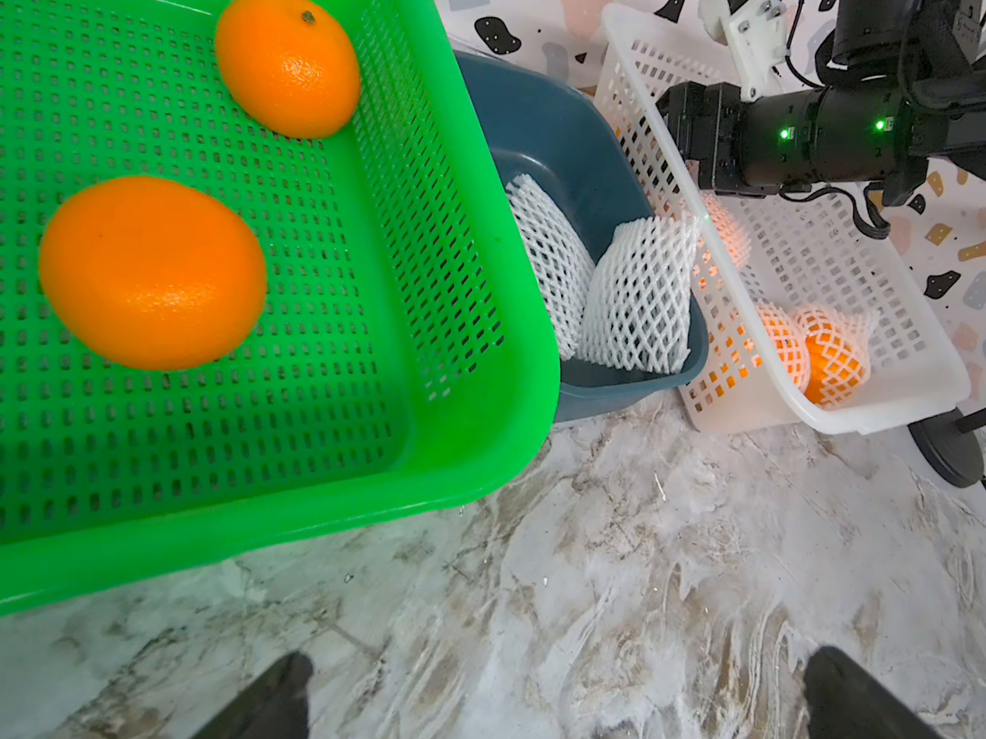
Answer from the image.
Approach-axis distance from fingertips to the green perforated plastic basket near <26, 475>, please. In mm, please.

97 mm

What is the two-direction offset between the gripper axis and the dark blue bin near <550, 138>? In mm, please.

3 mm left, then 62 mm up

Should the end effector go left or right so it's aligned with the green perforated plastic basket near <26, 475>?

left

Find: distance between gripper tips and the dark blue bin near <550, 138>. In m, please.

0.386 m

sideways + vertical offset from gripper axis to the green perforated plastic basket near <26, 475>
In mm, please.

196 mm left, then 28 mm down

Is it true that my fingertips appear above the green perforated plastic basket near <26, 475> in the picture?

no

